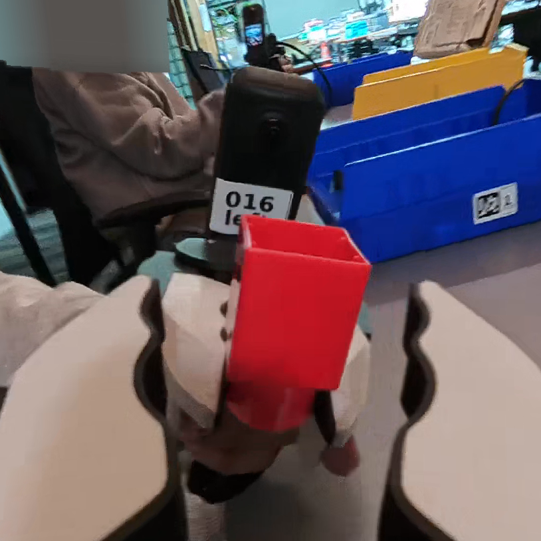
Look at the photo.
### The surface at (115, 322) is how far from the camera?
I'd estimate 0.109 metres.

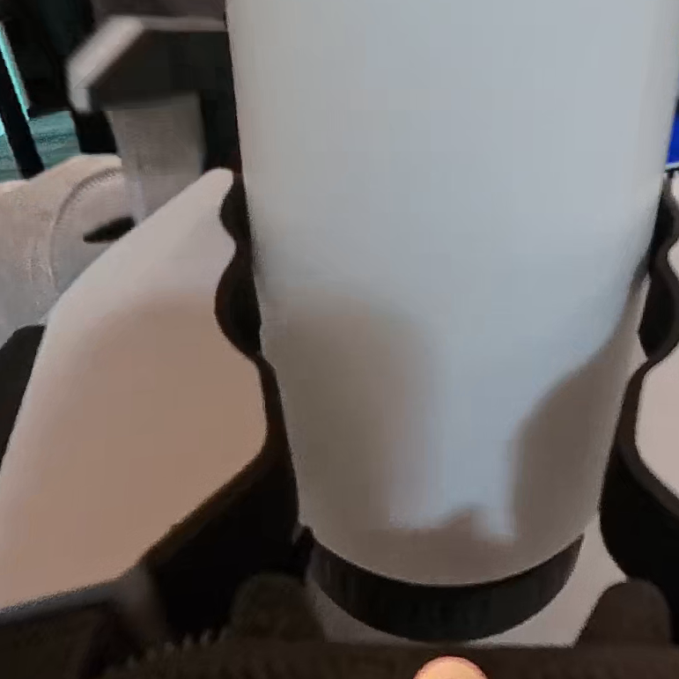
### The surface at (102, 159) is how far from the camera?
I'd estimate 0.372 metres.

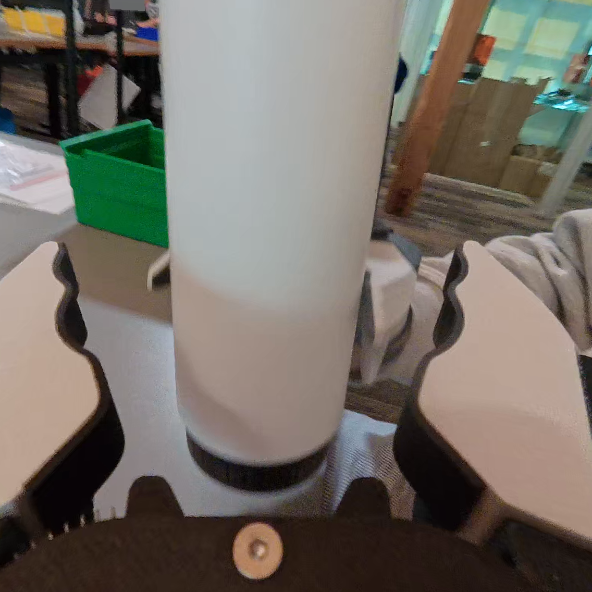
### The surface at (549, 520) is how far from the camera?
I'd estimate 0.062 metres.

